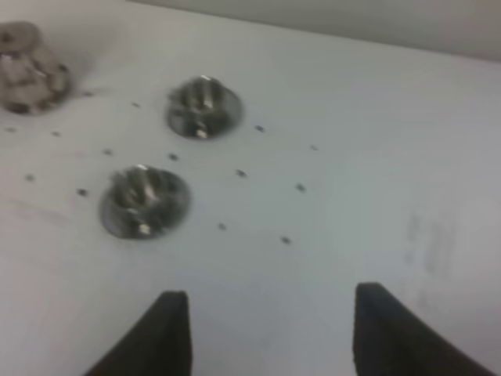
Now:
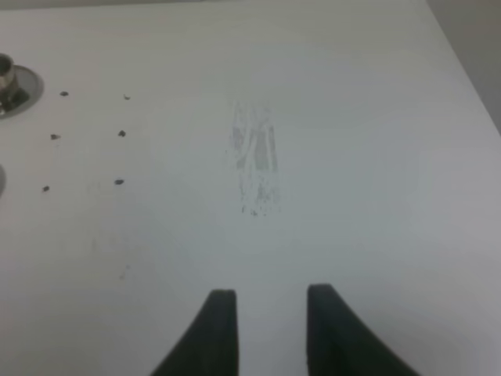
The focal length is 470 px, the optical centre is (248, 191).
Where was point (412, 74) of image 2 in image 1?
out of view
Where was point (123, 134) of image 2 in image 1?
[301, 188]
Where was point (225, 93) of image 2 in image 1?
[415, 171]
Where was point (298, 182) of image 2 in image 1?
[467, 306]
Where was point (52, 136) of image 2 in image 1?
[238, 172]
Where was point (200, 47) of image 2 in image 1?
[402, 107]
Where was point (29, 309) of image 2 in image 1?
hidden
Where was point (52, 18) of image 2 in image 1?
[267, 37]
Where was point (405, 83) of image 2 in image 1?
out of view
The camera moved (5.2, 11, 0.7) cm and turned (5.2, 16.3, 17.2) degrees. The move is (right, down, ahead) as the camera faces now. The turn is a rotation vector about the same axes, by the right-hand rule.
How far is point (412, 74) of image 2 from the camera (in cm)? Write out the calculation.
Match in image 1: out of view, so can't triangulate
Depth: about 56.6 cm
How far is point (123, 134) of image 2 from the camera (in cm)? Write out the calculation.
Match in image 1: (301, 188)
Lens distortion: small
With the camera's turn undone = (301, 188) rotated by (-5.2, -16.3, -17.2) degrees = (171, 235)
Disparity in y = 235 - 134 = 101 px
Pixels from centre = 235 - 191 = 44 px
Depth = (focal length * move down - pixels from centre * move ahead) / disparity = (470 * 11 - 44 * 0.7) / 101 = (5170 - 30.8) / 101 = 5139.2 / 101 = 50.9 cm
